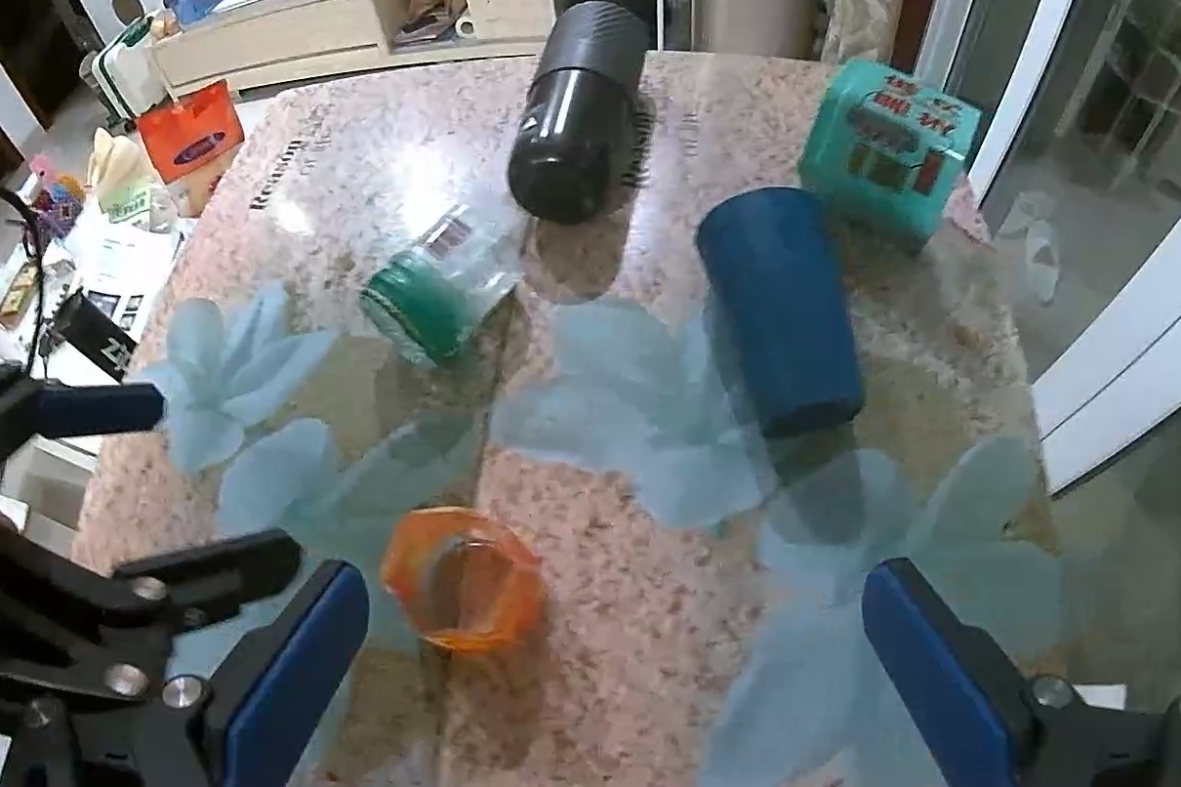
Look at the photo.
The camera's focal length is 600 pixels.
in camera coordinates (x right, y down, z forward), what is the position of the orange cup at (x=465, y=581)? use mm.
[-78, 96, 287]
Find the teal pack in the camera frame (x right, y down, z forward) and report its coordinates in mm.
[153, -140, 297]
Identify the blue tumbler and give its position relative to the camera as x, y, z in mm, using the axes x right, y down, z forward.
[74, -66, 287]
